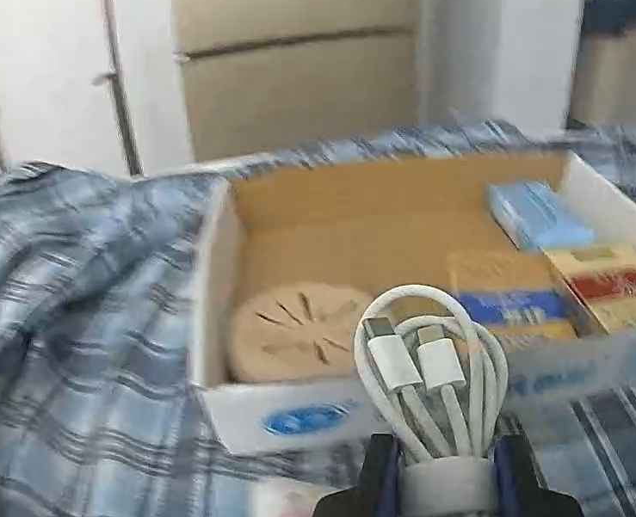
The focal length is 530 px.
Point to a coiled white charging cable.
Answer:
(437, 421)

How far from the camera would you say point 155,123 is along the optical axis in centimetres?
156.7

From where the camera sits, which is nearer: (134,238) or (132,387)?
(132,387)

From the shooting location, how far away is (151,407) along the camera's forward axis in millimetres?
230

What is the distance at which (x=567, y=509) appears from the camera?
7.7cm

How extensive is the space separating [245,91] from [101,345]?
0.913m

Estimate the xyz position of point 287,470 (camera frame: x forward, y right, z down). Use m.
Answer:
(0.194, -0.014, 0.081)

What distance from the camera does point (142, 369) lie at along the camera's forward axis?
0.250m

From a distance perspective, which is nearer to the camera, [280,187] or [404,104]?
[280,187]

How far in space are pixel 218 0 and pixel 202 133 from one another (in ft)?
0.954

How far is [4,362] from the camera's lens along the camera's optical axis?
0.244m

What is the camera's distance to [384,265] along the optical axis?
303 mm

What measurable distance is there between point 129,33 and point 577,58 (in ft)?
4.314

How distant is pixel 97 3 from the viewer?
1326mm

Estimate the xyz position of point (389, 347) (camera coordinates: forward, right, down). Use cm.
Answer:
(13.1, 1.8, 2.2)

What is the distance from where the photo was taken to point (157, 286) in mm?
306

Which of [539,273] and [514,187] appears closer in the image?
[539,273]

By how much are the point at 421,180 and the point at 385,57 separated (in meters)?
0.866
